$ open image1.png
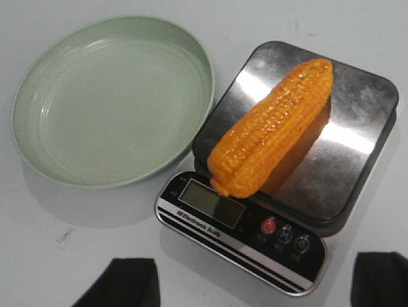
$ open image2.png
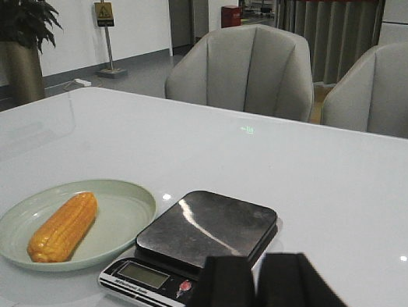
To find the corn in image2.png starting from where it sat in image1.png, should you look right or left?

left

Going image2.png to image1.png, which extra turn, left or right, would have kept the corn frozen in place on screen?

right

